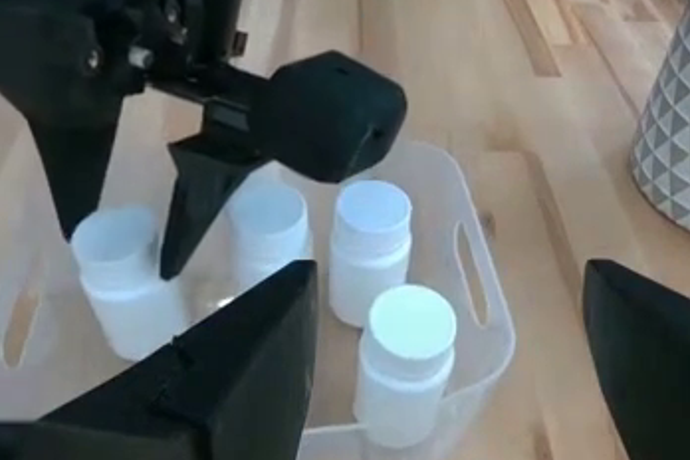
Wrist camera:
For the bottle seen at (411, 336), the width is 3.6 cm.
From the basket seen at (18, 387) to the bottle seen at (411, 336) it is 19.3 cm.
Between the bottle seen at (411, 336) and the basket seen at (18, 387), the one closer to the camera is the bottle.
